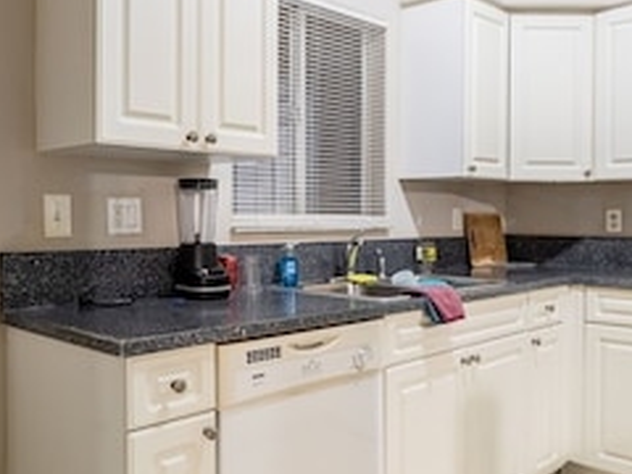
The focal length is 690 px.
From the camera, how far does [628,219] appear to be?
348cm

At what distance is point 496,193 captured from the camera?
149 inches

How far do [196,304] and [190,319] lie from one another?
0.31 metres

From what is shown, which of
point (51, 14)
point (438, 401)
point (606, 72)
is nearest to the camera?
point (51, 14)

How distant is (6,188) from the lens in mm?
1836

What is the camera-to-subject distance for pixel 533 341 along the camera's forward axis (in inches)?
110

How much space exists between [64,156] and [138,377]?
820mm

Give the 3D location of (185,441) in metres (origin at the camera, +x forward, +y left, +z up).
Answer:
(1.53, 0.29, -0.45)

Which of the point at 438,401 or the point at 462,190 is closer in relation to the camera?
the point at 438,401

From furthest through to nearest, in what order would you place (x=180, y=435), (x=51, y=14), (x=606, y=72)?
(x=606, y=72) → (x=51, y=14) → (x=180, y=435)

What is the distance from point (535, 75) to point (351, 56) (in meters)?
0.93

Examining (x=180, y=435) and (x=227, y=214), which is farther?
(x=227, y=214)

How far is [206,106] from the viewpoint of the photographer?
1.92 metres

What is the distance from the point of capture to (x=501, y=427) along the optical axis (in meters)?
2.61

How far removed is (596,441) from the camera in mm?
2986

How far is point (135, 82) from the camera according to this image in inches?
69.0

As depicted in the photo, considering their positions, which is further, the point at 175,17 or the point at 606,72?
the point at 606,72

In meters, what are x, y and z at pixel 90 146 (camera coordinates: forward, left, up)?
(1.76, 0.59, 0.24)

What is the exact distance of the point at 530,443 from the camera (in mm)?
2770

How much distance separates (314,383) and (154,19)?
104cm

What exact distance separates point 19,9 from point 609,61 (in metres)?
2.61

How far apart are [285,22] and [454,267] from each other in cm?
149

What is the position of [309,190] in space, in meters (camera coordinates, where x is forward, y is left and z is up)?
(2.82, 0.03, 0.19)
